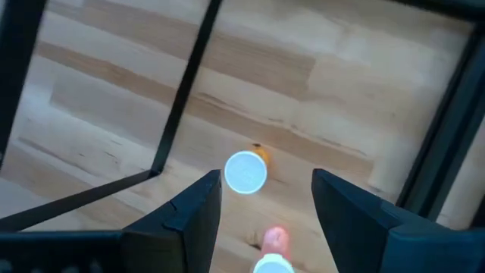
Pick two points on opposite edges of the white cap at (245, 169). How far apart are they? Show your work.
Physical span ≈ 2.6 cm
Opposite edges: (245, 151), (245, 193)
Apparent span = 193 - 151 = 42 px
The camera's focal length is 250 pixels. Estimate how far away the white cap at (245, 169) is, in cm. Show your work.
Distance from the camera = focal length * physical span / apparent span = 250 * 2.6 / 42 = 15.5 cm
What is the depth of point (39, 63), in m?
0.245
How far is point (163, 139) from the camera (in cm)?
22.7
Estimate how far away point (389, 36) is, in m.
0.194
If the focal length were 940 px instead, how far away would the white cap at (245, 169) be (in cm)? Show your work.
Distance from the camera = focal length * physical span / apparent span = 940 * 2.6 / 42 = 58.2 cm
